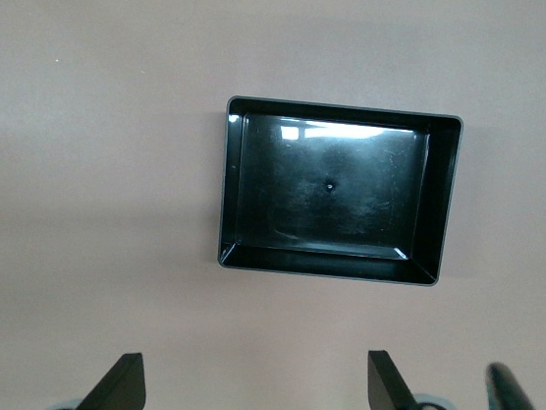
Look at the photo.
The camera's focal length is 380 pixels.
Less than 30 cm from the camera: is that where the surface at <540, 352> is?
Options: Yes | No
No
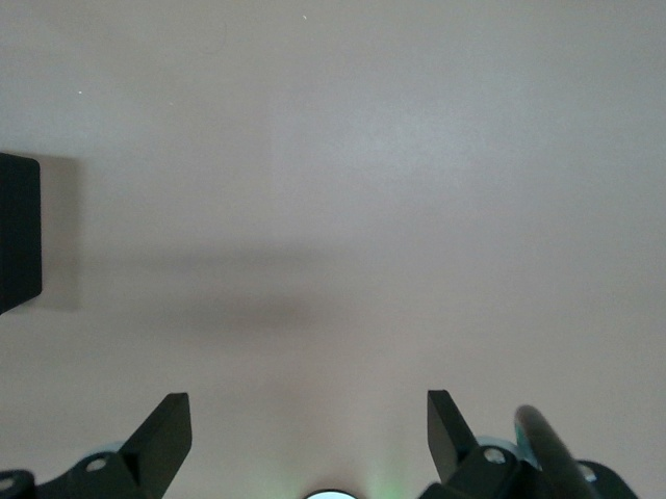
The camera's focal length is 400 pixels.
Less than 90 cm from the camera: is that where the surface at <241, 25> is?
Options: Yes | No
Yes
